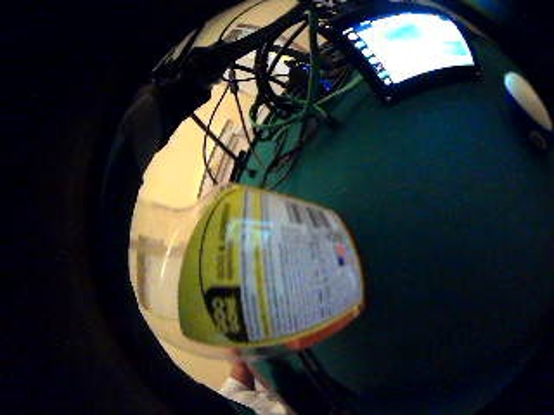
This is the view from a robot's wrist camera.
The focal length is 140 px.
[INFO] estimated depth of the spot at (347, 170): 13 cm
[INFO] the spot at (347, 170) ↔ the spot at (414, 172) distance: 7 cm
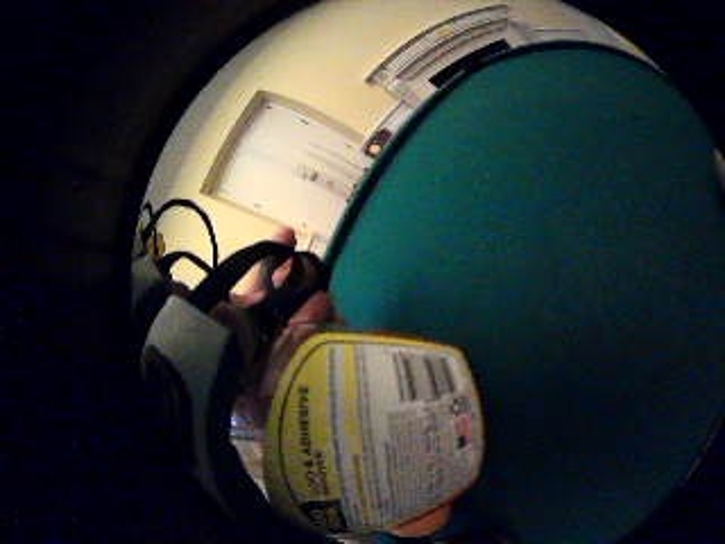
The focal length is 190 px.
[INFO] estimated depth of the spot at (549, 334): 8 cm
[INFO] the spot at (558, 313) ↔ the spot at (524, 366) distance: 3 cm
